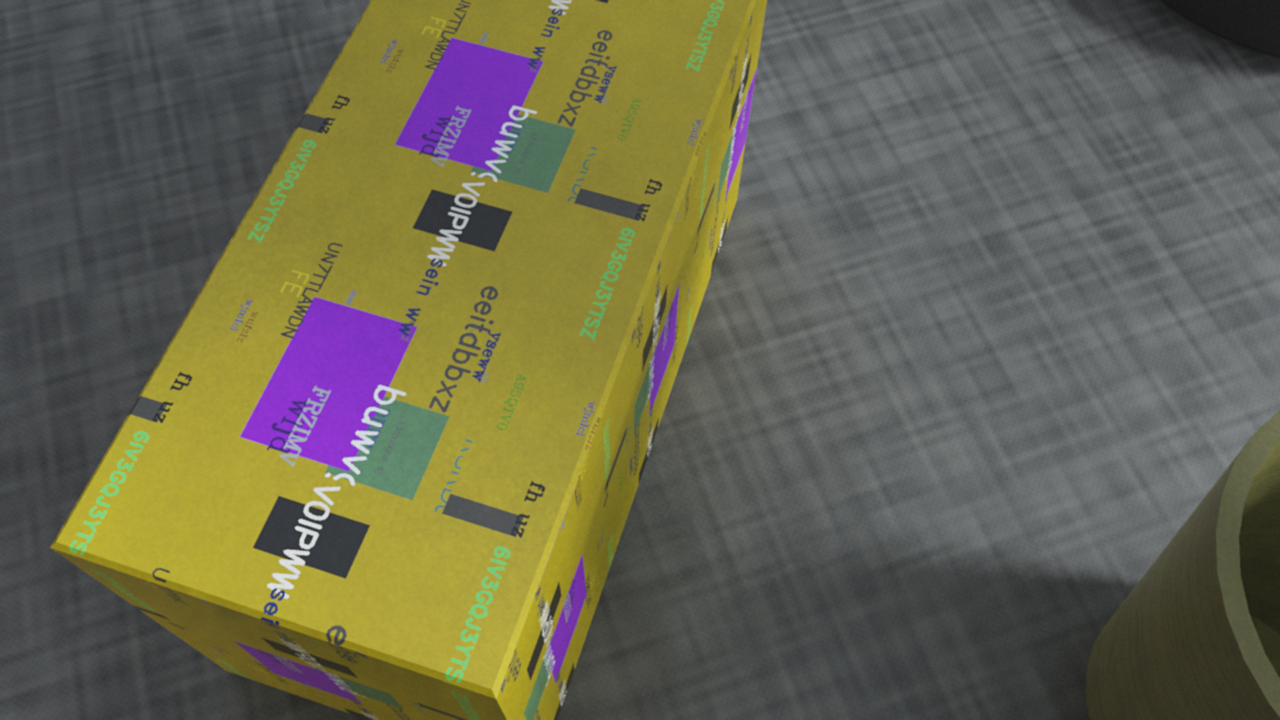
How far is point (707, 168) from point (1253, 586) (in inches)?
5.06

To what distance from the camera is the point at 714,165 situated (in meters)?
0.203

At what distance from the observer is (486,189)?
0.174m

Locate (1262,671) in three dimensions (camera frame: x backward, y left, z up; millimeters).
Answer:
(-143, -78, -39)

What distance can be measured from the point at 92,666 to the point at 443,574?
109 mm

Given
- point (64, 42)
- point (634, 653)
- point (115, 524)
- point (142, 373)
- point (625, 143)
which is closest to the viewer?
point (115, 524)

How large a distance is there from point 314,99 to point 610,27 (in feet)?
0.164

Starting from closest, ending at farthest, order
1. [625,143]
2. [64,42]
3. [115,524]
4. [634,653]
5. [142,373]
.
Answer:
[115,524], [625,143], [634,653], [142,373], [64,42]

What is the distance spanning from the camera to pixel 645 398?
0.202 m

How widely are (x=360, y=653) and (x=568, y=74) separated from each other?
0.097 metres

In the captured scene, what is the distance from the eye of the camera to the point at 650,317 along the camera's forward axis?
178 mm

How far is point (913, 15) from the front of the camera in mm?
294

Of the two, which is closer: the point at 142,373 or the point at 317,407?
the point at 317,407

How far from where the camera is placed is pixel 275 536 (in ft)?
0.487

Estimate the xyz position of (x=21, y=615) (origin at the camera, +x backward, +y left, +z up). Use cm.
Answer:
(-21.9, 12.0, -4.9)

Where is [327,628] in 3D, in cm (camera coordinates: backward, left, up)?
(-14.3, 3.9, -3.4)

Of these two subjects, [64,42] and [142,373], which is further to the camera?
[64,42]

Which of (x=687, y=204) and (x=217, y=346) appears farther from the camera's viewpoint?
(x=687, y=204)

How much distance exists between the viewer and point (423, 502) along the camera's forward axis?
0.495 ft

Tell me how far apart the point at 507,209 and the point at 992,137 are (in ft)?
0.496

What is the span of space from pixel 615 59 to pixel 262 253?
0.212 feet

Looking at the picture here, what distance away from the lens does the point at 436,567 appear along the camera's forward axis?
14.7 cm

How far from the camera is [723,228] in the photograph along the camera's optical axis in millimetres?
254
